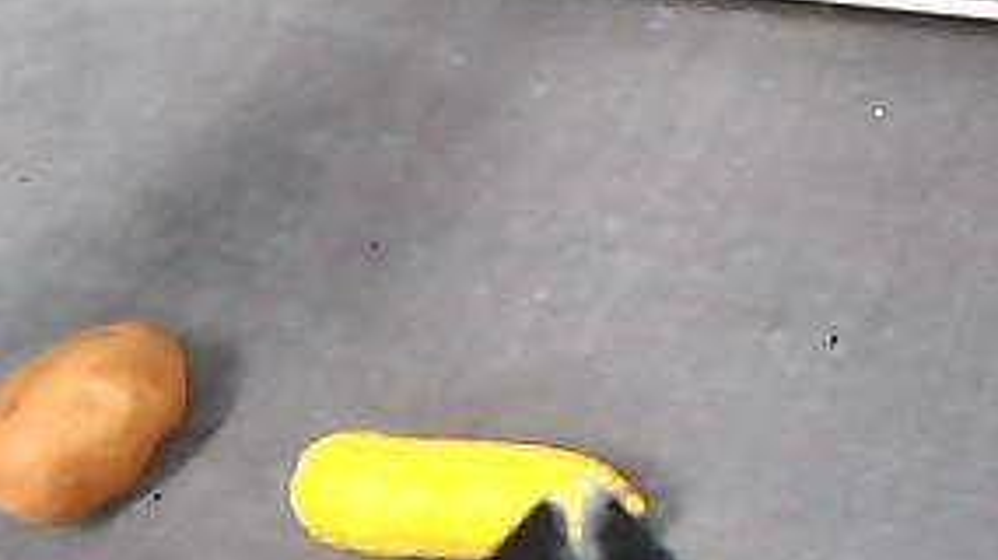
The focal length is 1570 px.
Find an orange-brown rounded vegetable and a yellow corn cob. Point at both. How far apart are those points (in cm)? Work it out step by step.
Orange-brown rounded vegetable: at (71, 428), depth: about 60.7 cm
Yellow corn cob: at (435, 498), depth: about 55.0 cm
Offset across the image: about 14.6 cm
Depth offset = 60.7 - 55.0 = 5.7 cm
Distance = sqrt(offset across the image^2 + depth offset^2) = sqrt(14.6^2 + 5.7^2) = 15.7 cm
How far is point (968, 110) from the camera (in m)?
0.638
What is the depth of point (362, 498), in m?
0.558
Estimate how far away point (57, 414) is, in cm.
60.8
